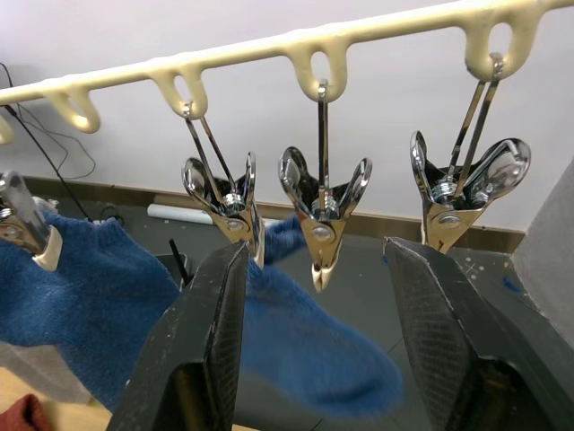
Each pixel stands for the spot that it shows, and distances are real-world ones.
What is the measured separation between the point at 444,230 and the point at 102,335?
207 millimetres

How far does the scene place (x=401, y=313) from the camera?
9.9 cm

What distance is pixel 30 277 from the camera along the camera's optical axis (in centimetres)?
19.1

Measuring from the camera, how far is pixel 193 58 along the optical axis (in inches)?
4.79

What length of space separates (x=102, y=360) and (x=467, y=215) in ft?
0.74

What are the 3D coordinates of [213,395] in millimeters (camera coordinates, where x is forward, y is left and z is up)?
(64, 13, -33)

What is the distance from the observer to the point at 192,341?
0.206 feet

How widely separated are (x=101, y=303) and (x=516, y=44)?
24.1 cm

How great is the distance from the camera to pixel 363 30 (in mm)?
105

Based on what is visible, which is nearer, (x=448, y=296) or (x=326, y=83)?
(x=448, y=296)

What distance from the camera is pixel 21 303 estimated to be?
0.620 ft

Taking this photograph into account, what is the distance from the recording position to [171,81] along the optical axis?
13.0 centimetres

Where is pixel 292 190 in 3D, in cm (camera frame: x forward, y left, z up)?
(16.1, -0.3, 1.0)

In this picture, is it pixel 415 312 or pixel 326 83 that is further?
pixel 326 83

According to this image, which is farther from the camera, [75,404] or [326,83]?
[75,404]

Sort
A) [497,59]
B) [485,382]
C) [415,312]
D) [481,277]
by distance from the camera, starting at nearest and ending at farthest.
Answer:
[485,382]
[415,312]
[497,59]
[481,277]

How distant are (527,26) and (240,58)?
0.09 meters

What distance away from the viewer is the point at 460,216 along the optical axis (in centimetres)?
15.4

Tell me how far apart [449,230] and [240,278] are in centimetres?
11.4

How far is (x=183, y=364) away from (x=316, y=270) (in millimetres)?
137

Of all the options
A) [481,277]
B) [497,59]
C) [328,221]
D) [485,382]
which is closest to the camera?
[485,382]

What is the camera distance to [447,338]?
68mm

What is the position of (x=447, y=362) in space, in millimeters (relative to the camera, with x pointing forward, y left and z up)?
(68, -31, -29)
